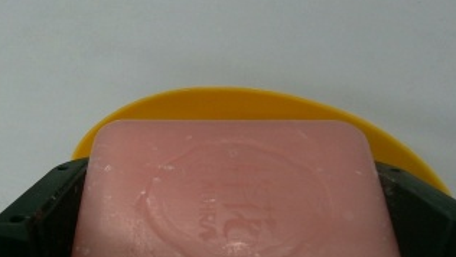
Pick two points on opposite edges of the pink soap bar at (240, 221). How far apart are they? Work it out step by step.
Actual span ≈ 7.3 cm
Endpoints: (79, 220), (390, 223)
Span in pixels = √((390 − 79)² + (223 − 220)²) = 311 px
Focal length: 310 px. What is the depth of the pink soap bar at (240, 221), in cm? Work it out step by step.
Distance = focal length × actual span / span in pixels = 310 × 7.3 / 311 = 7.3 cm
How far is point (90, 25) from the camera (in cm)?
21.4
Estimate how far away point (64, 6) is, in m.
0.225
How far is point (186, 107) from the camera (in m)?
0.121
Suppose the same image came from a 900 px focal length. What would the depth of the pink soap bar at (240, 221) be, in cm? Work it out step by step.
Distance = focal length × actual span / span in pixels = 900 × 7.3 / 311 = 21.1 cm
